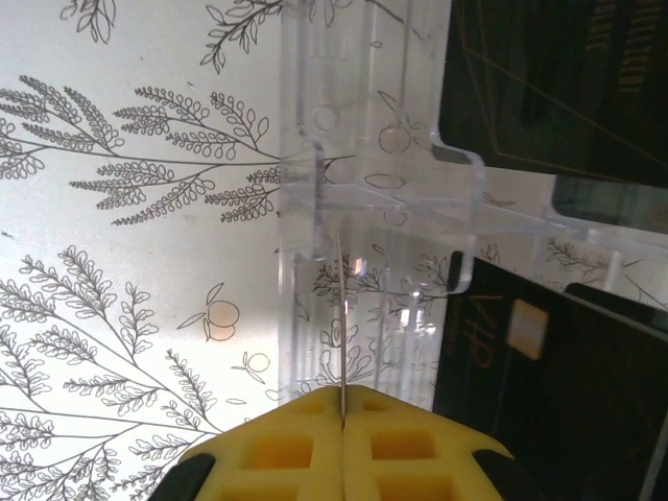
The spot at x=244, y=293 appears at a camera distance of 12 cm.
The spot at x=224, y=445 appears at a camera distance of 7 cm.
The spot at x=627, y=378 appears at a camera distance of 6 cm.
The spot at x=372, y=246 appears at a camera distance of 12 cm.
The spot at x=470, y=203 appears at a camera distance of 12 cm.
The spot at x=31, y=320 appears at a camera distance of 11 cm.
